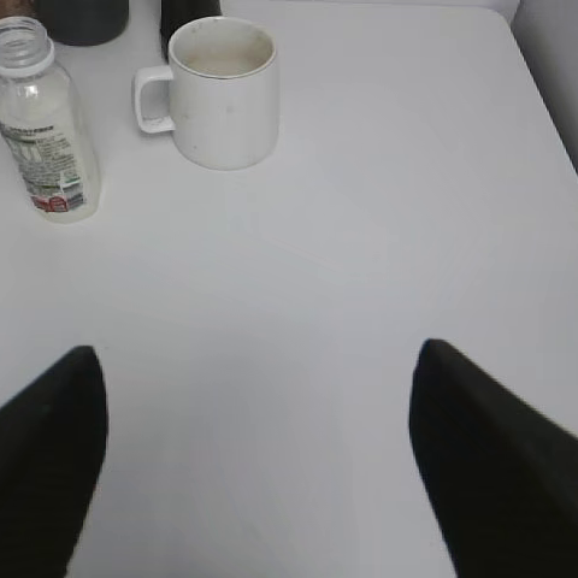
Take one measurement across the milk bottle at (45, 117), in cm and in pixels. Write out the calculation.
Real span ≈ 4.9 cm
Endpoints: (0, 131), (77, 108)
Span in the image = √((77 - 0)² + (131 - 108)²) = 80 px
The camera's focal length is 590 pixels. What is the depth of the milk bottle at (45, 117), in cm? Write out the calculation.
Distance from the camera = focal length · real span / span in the image = 590 · 4.9 / 80 = 36.1 cm
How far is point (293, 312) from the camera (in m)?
0.40
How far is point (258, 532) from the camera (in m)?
0.32
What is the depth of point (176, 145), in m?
0.49
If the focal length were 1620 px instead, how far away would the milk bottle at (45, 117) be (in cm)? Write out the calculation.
Distance from the camera = focal length · real span / span in the image = 1620 · 4.9 / 80 = 99.2 cm
